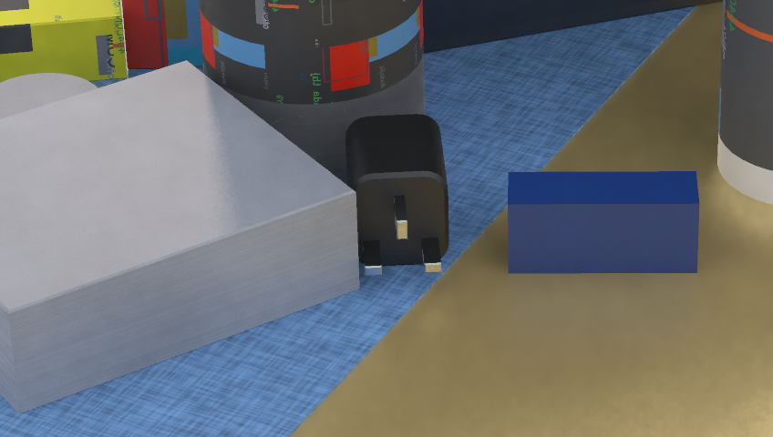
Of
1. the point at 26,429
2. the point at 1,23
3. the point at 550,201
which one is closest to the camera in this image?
the point at 26,429

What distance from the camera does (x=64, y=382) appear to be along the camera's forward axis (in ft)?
3.38

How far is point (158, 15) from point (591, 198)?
0.24 metres

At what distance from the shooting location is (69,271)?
1025mm

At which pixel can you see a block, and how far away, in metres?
(602, 222), 1.086 metres

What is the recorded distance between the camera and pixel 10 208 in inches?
41.83

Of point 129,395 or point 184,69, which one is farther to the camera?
point 184,69

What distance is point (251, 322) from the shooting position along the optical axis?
1.07m

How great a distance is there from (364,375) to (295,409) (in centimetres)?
3.2

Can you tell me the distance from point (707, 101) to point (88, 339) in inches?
12.24

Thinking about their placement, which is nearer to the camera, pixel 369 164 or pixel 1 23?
pixel 369 164

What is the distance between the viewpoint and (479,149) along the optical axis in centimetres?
117.7

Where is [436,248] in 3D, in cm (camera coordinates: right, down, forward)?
(1.8, 1.1, 109.0)

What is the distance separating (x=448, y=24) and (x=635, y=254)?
0.612 ft

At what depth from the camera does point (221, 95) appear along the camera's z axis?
113.2cm

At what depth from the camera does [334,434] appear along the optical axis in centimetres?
101.3

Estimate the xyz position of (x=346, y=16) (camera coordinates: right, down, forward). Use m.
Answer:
(-0.015, -0.077, 1.114)

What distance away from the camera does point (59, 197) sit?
3.507ft
